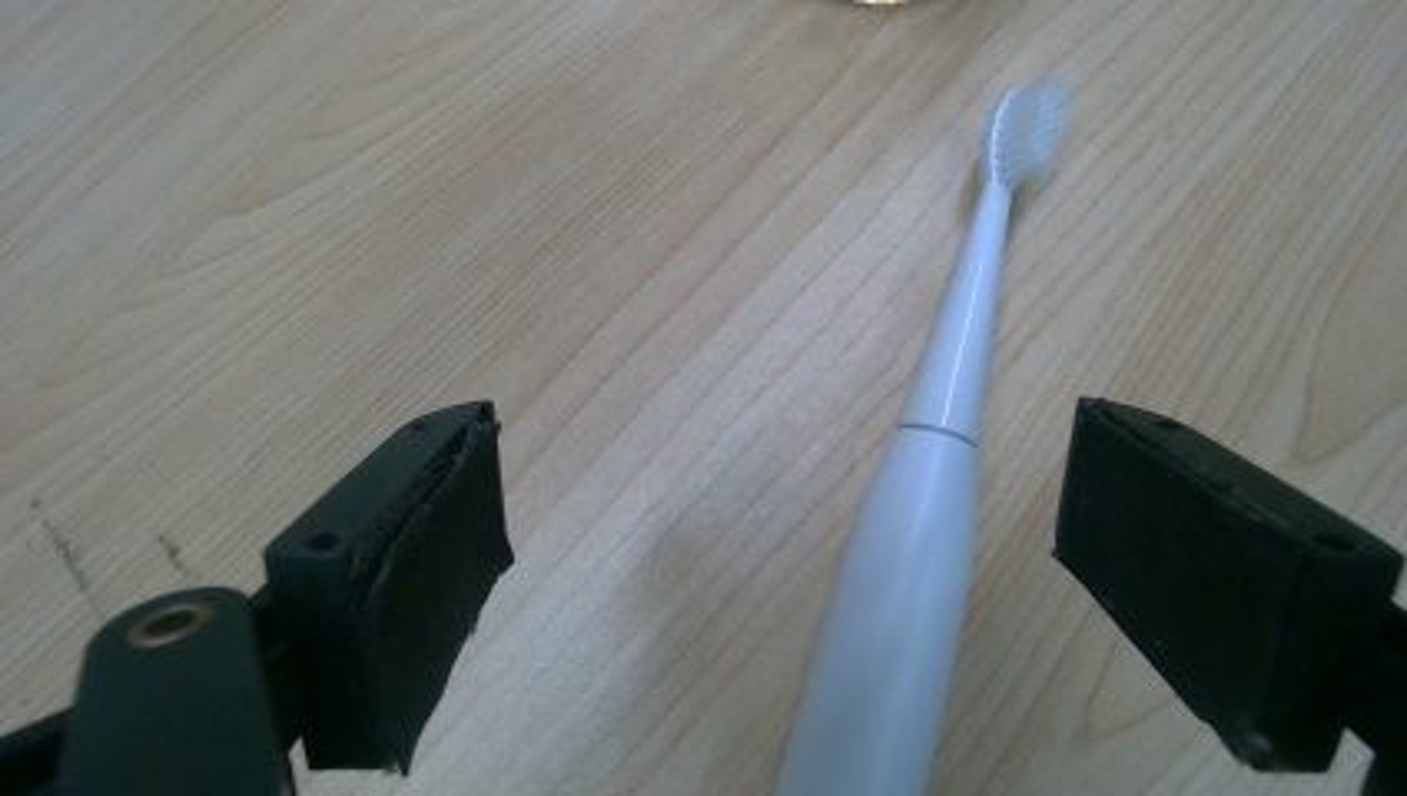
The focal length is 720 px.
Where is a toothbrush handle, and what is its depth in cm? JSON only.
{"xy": [861, 747], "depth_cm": 12.3}
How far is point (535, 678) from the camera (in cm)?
15.4
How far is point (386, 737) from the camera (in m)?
0.068
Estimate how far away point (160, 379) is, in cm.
18.4
